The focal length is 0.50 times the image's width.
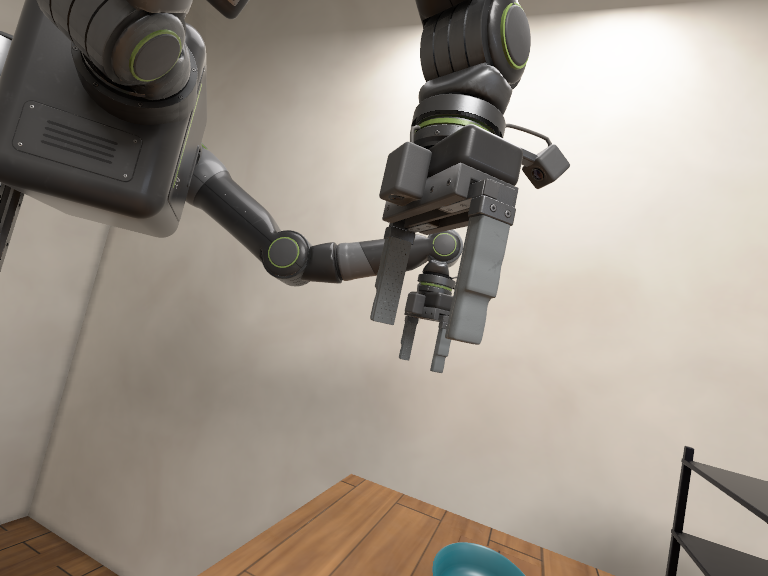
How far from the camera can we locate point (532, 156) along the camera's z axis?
316mm

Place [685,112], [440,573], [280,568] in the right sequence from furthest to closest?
[685,112]
[280,568]
[440,573]

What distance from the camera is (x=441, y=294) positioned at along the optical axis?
0.671m

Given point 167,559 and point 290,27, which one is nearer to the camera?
point 167,559

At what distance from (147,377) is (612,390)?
5.407ft

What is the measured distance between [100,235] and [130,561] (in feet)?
4.384

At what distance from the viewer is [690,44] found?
109.5cm

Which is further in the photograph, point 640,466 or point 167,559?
point 167,559

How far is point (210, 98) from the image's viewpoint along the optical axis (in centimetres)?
171.6

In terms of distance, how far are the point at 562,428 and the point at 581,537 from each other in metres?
0.264

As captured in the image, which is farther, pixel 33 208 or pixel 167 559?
pixel 33 208

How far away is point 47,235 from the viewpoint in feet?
5.226

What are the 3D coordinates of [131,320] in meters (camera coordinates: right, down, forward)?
(-1.068, 0.137, 1.670)

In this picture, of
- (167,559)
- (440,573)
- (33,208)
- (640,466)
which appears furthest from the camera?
(33,208)

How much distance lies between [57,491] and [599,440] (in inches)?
82.15

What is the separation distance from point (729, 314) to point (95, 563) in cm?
226.1

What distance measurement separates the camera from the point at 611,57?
3.813 feet

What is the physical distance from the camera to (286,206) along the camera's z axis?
1.484 metres

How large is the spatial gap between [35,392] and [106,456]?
1.364 feet

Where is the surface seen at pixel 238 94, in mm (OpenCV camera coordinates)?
(-612, -814, 1662)

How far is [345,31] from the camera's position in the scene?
4.981 feet

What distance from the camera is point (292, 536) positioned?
65.3 centimetres

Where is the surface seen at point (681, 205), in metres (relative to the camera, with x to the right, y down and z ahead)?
(0.785, -0.218, 1.041)
